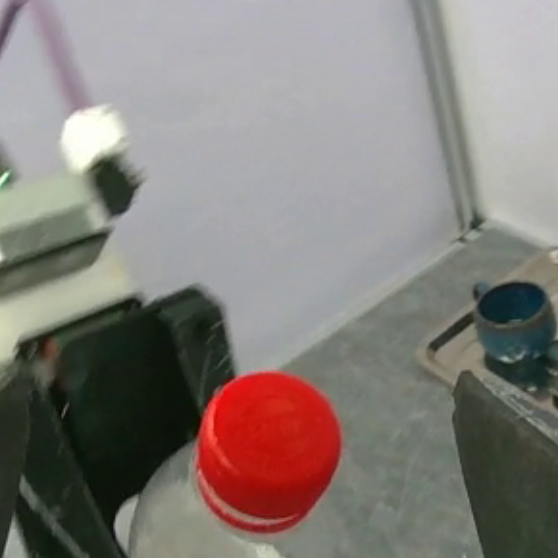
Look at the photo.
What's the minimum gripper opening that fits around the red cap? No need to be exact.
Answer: approximately 3 cm
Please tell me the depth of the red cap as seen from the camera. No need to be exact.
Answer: approximately 16 cm
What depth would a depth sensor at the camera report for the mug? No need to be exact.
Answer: approximately 84 cm
